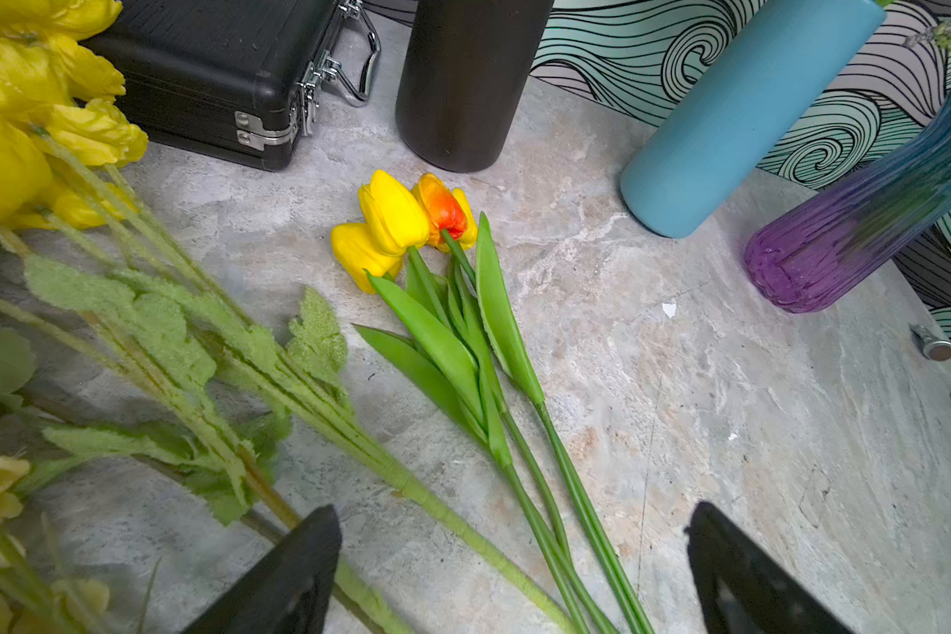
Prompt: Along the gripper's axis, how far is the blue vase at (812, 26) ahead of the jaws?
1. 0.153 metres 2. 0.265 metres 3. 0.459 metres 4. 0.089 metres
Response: 2. 0.265 metres

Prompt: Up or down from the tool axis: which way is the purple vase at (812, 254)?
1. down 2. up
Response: 1. down

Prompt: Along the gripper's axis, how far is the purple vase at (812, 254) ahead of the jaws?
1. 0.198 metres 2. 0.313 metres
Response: 2. 0.313 metres

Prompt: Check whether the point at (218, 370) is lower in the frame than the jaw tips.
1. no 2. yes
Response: 1. no

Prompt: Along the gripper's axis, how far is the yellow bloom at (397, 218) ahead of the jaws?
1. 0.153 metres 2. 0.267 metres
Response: 1. 0.153 metres

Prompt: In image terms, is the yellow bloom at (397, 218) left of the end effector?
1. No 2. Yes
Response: 2. Yes

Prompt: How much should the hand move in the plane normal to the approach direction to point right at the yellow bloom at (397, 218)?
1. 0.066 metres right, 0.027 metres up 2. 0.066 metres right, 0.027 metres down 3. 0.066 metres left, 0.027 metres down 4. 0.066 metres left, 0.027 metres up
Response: 4. 0.066 metres left, 0.027 metres up

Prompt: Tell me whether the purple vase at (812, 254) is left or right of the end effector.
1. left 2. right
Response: 2. right

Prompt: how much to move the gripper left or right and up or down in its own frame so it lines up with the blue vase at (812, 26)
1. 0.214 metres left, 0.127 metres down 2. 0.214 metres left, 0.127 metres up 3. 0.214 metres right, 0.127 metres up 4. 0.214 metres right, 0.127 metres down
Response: 3. 0.214 metres right, 0.127 metres up

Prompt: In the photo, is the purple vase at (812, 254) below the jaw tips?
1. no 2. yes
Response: 1. no

